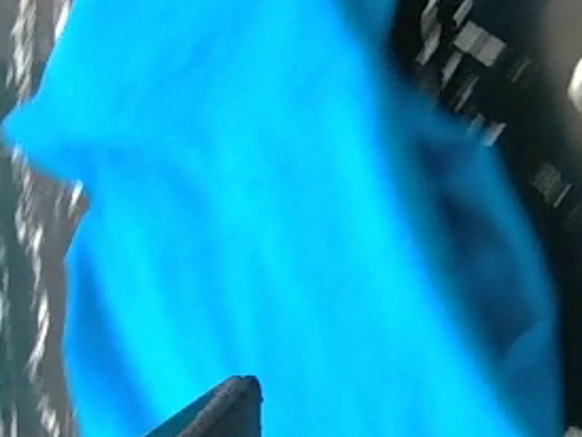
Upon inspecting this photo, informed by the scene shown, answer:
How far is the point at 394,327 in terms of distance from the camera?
21.0cm

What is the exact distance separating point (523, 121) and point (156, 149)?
0.13 metres

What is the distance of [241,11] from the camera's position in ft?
0.78

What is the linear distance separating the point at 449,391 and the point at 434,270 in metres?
0.03

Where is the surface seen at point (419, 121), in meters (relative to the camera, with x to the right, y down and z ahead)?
(0.034, -0.025, 0.220)

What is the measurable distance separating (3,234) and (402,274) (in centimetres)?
50.5

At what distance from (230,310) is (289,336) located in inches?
1.17

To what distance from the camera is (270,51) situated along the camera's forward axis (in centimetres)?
23.5

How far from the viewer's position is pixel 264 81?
240mm

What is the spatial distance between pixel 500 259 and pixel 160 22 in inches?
4.93

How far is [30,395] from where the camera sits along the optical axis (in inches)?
23.58

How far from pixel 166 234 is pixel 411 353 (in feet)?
0.39

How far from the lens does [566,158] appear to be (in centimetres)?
20.3

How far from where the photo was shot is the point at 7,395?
2.136ft

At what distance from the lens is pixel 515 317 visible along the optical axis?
20.1cm

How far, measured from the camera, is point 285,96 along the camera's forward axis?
0.769 ft

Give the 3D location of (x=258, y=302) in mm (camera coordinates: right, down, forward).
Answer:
(-10, 26, 260)

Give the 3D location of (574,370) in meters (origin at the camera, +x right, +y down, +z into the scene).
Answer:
(0.071, 0.038, 0.199)
